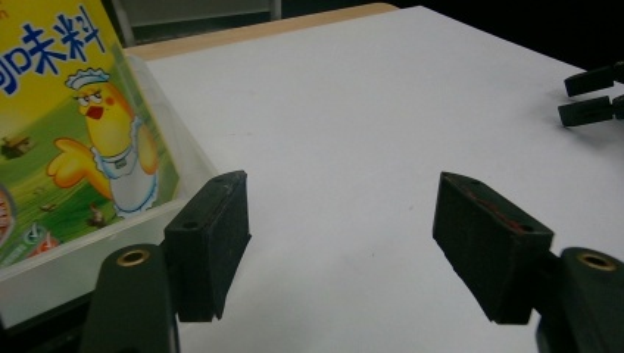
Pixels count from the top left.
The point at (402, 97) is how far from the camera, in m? ~0.351 metres
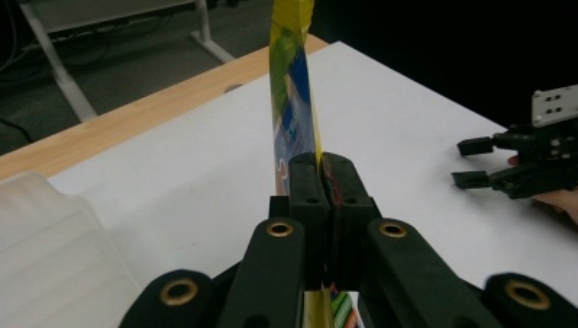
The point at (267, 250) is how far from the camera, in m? ~0.065 metres
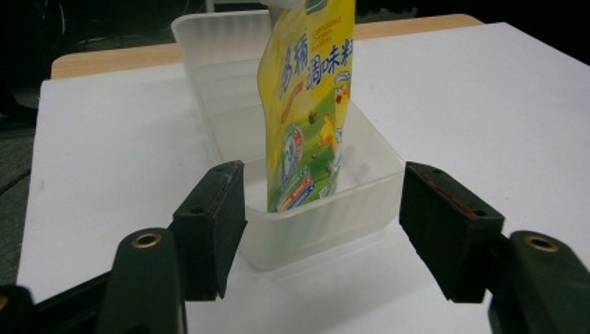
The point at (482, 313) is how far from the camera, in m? ~0.216 metres
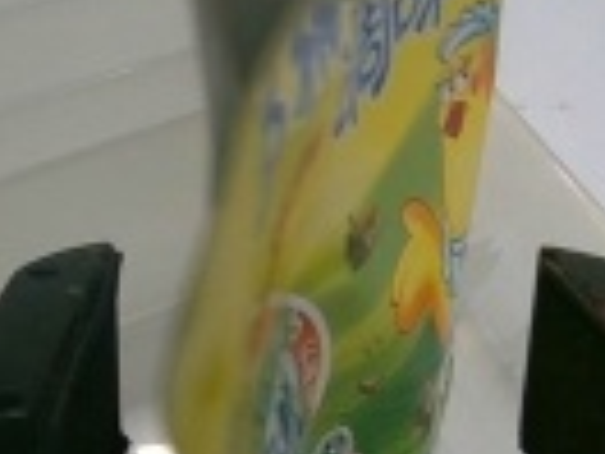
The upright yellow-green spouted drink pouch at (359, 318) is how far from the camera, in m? ~0.156 metres
